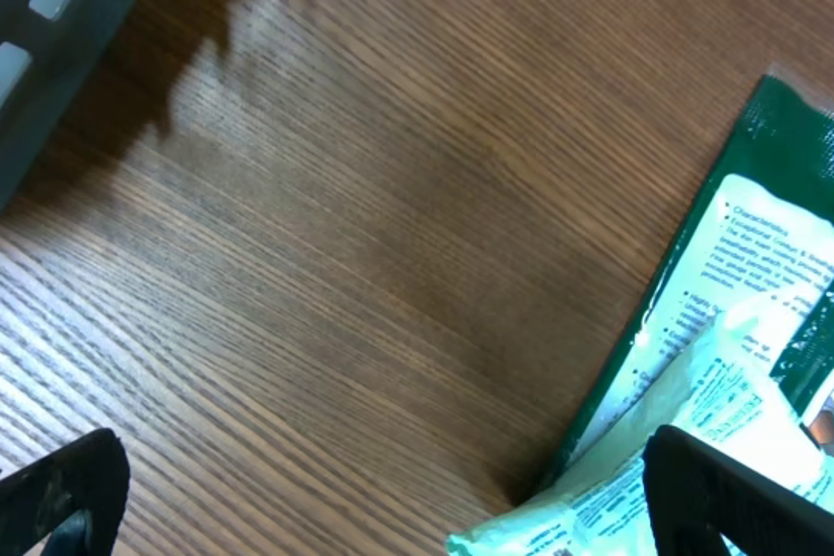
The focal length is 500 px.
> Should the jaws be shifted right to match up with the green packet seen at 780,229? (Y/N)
Y
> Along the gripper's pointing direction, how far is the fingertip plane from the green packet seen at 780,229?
About 9.9 cm
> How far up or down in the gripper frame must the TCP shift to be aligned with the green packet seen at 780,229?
0.9 cm up
